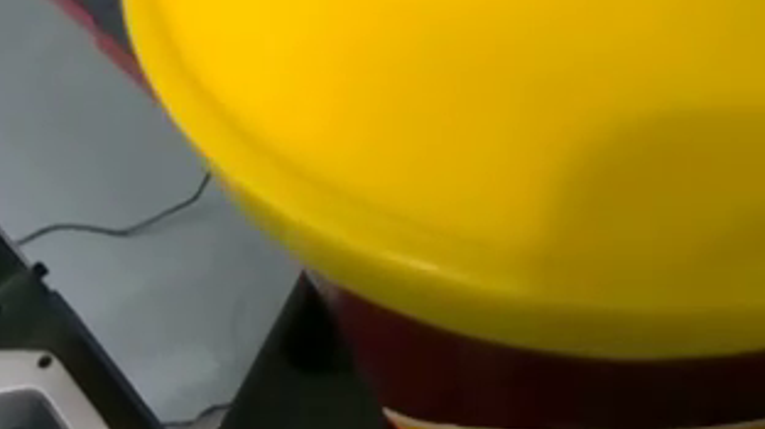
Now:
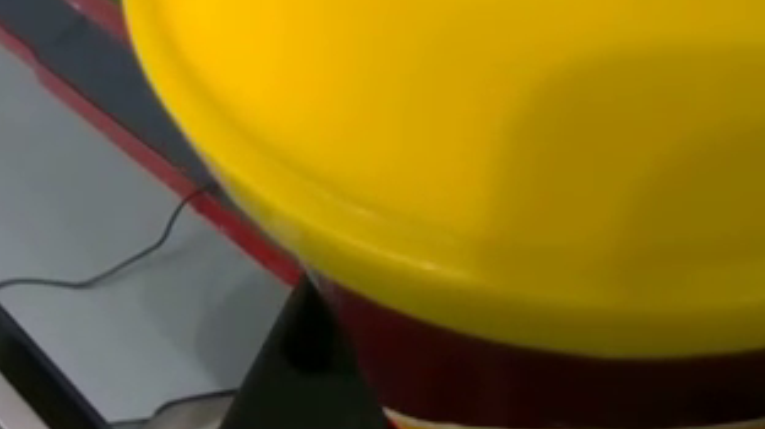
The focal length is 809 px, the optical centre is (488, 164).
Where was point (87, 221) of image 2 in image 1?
[132, 175]
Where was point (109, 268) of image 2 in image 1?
[148, 219]
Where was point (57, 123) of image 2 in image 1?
[112, 86]
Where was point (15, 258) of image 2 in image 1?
[61, 206]
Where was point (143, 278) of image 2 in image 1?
[179, 229]
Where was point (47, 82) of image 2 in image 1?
[106, 47]
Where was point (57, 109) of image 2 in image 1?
[113, 72]
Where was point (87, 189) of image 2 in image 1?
[134, 147]
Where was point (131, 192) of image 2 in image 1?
[174, 151]
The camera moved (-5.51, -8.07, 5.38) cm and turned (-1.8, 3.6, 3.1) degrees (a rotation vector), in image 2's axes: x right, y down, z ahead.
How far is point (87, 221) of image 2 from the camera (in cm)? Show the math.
Match in image 1: (132, 175)
Lens distortion: small
With the camera's turn undone = (132, 175) rotated by (1.8, -3.6, -3.1) degrees = (70, 171)
Shift in y = 171 − 221 = -50 px
Pixels from centre = 171 − 164 = 7 px
Depth = (focal length × move down − pixels from centre × move ahead) / shift = (809 × (-8.07) − 7 × 5.38) / (-50) = (-6528.63 − 37.66) / (-50) = -6566.29 / (-50) = 131.3 cm
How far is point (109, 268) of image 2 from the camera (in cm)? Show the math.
Match in image 1: (148, 219)
Lens distortion: small
With the camera's turn undone = (148, 219) rotated by (1.8, -3.6, -3.1) degrees = (90, 215)
Shift in y = 215 − 268 = -53 px
Pixels from centre = 215 − 164 = 51 px
Depth = (focal length × move down − pixels from centre × move ahead) / shift = (809 × (-8.07) − 51 × 5.38) / (-53) = (-6528.63 − 274.38) / (-53) = -6803.01 / (-53) = 128.4 cm
